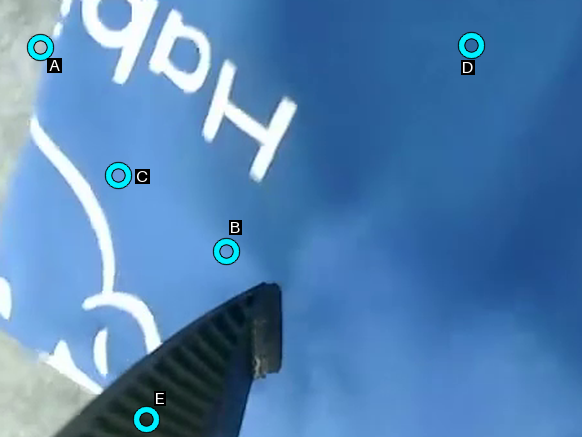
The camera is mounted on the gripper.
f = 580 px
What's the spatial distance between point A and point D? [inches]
4.5
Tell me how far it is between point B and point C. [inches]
1.4
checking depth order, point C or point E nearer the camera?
point E
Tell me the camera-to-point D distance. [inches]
4.3
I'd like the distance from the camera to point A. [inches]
6.3
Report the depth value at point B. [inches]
5.8
